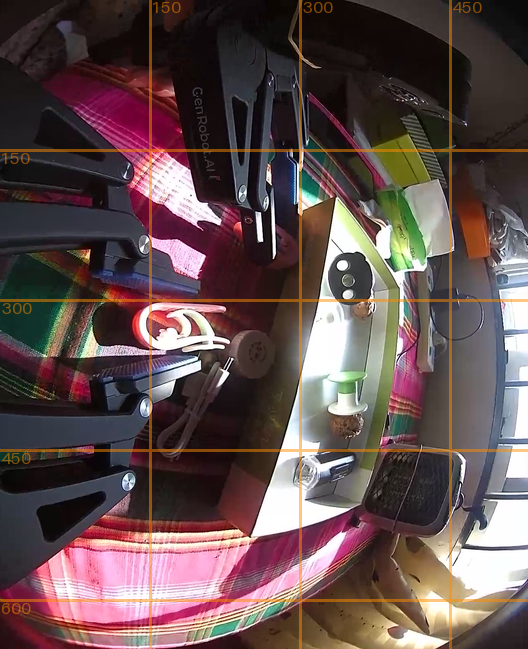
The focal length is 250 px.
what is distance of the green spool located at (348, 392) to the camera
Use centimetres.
About 17.8 centimeters
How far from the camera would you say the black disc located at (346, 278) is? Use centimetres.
About 19.6 centimeters
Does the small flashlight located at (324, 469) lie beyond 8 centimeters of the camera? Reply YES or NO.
YES
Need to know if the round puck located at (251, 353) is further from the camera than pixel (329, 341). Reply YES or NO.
NO
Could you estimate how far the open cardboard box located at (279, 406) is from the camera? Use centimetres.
About 12.8 centimeters
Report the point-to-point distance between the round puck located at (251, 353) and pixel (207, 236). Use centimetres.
About 7.3 centimeters
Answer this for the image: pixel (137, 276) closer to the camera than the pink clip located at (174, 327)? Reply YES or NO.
YES
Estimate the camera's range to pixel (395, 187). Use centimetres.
About 29.8 centimeters
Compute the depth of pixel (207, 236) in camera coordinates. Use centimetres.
About 14.1 centimeters
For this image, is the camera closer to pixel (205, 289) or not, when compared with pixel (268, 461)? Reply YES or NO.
NO
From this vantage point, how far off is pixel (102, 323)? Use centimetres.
About 10.1 centimeters
